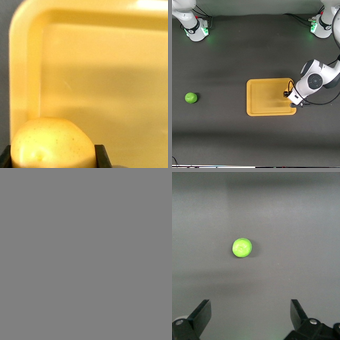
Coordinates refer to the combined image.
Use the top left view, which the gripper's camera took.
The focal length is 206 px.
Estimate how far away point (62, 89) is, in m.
0.21
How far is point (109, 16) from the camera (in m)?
0.18
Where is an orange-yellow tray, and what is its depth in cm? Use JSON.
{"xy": [137, 78], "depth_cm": 21.7}
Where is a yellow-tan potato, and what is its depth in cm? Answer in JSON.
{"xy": [49, 152], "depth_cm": 12.1}
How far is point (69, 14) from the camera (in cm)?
17.9
